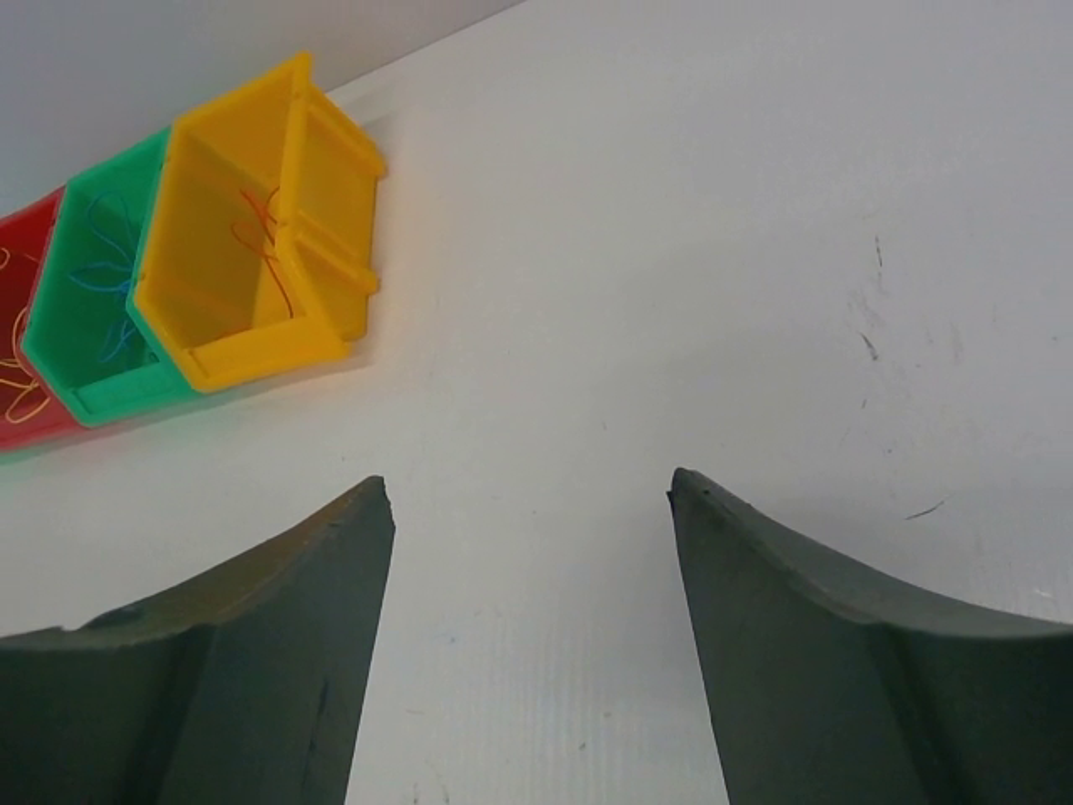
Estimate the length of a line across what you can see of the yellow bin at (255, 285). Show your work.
Physical size ~ 19.4 cm
Edge pixels: (228, 385), (311, 67)
Size in the image = sqrt((311 - 228)**2 + (385 - 67)**2) = 329 px
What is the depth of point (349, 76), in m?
0.488
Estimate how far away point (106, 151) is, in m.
0.562
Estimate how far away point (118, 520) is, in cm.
45.8
